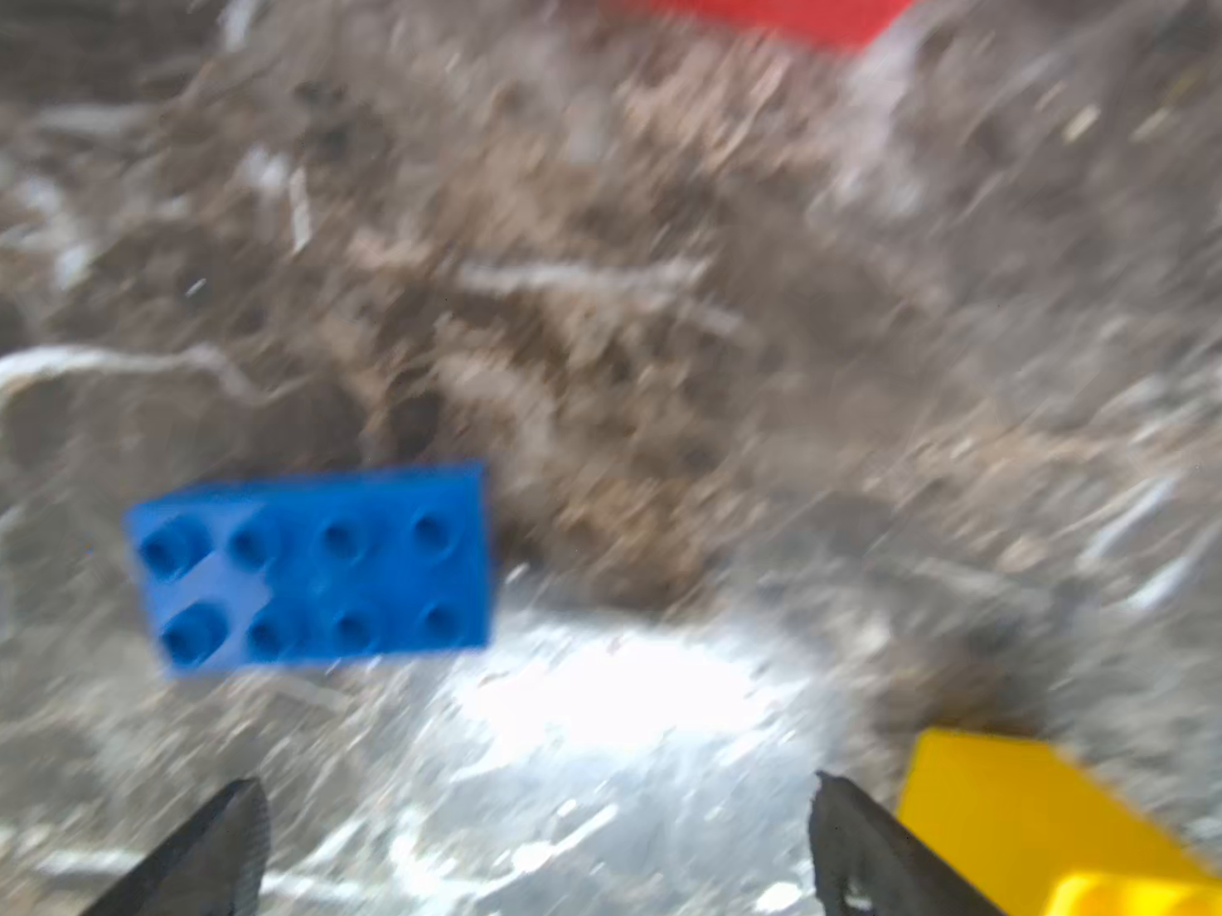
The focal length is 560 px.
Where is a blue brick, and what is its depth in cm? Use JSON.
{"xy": [303, 568], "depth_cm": 10.1}
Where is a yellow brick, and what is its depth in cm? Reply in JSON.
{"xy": [1088, 875], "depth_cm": 9.5}
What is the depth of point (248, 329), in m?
0.112
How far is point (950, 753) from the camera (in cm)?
12.4
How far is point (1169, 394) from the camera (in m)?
0.114
